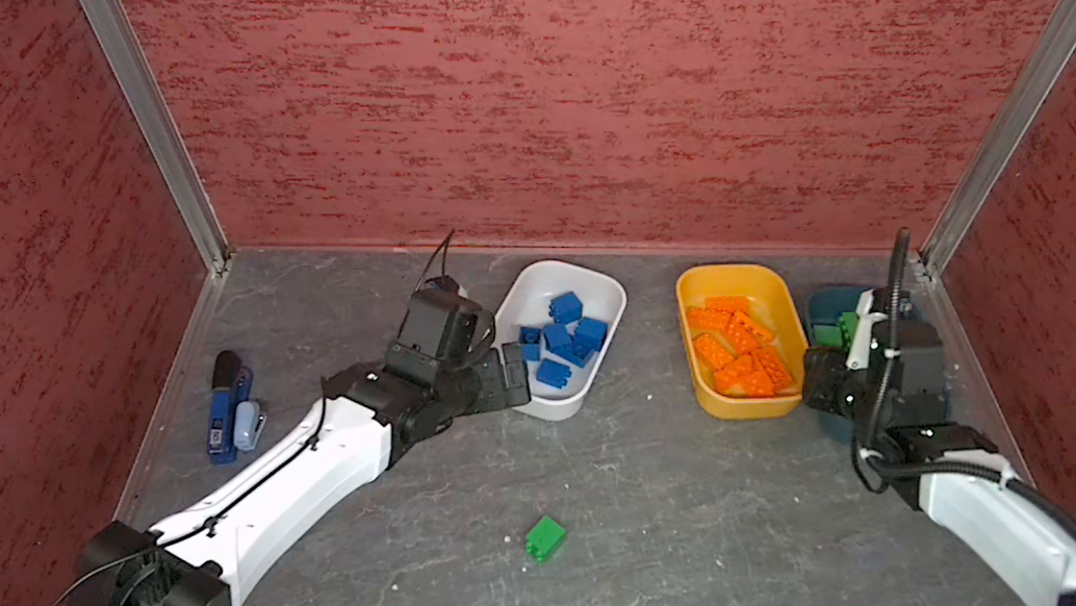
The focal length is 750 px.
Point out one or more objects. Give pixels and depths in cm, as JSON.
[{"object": "green lego large", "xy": [544, 535], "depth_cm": 89.8}, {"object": "orange lego", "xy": [708, 344], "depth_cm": 109.9}, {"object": "blue lego", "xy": [589, 334], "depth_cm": 109.6}, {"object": "large blue stapler", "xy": [233, 382], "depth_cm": 104.8}]
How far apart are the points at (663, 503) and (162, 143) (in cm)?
86.1
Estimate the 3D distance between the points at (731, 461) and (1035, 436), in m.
0.432
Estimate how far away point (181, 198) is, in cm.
116.4
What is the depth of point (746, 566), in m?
0.909
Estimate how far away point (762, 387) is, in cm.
106.3
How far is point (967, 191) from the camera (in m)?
1.150
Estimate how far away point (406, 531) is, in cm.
93.3
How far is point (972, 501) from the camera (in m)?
0.577
